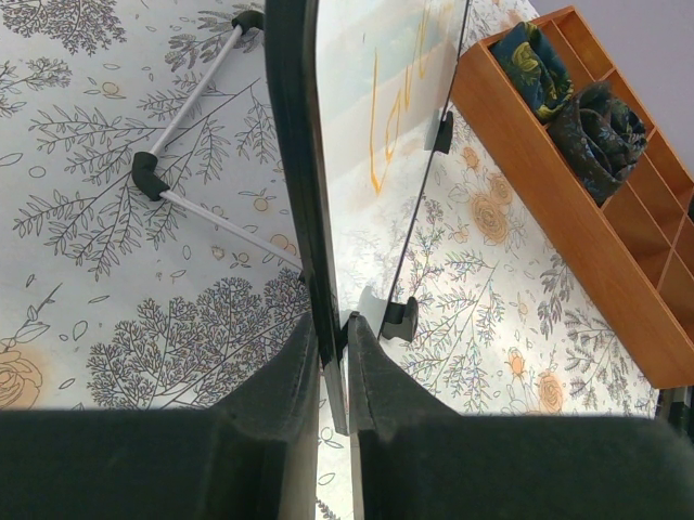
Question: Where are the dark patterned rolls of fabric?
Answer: In the compartmented box

Question: Under 11 cm from the camera, the thin white support leg located at x=196, y=92? True or false?
Answer: false

Question: Would you say the surface at x=243, y=238 is behind the surface at x=599, y=195, depth-wise, from the camera's view? True or false?
Answer: false

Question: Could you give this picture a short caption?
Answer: Gripper holding a dark-edged panel

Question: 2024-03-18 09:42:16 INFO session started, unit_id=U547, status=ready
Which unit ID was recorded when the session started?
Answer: The unit ID recorded was U547.

Question: How far is the surface at x=442, y=173 from where the picture was taken?
Answer: 37.0 cm

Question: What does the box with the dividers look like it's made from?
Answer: Wood

